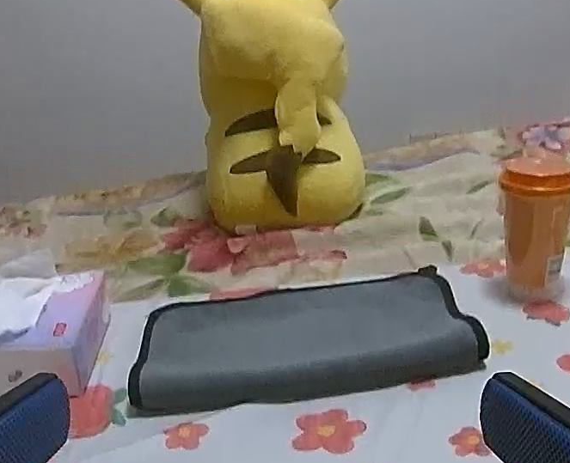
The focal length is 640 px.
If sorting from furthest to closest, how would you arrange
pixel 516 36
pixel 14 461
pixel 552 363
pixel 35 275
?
pixel 516 36 → pixel 35 275 → pixel 552 363 → pixel 14 461

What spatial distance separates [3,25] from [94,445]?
64.63 inches

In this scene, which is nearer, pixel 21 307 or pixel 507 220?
pixel 21 307

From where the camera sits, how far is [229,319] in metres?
0.625

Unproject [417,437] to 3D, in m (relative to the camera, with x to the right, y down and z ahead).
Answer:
(0.097, 0.151, 0.443)

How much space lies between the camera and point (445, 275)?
69.8 cm

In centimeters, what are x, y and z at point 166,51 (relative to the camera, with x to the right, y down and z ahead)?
(-34.8, -53.0, 180.7)

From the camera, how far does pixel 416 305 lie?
611 mm

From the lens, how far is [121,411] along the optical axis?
0.507 metres

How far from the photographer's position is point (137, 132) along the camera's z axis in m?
1.878

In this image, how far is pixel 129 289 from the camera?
792 millimetres

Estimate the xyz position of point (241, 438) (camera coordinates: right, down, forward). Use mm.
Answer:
(-33, 155, 462)

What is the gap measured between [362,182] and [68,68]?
1.196 meters

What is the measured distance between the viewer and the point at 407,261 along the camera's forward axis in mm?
788

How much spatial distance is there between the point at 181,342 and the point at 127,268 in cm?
29.4

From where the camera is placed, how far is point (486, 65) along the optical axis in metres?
1.917

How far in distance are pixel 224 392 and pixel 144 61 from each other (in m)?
1.499

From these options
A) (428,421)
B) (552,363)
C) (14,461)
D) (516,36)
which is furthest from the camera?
(516,36)

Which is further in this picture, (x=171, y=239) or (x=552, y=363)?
(x=171, y=239)

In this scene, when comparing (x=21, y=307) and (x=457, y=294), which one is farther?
(x=457, y=294)

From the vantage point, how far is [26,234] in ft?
3.286

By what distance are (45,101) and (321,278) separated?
137.2 centimetres

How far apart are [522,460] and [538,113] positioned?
207.4 cm
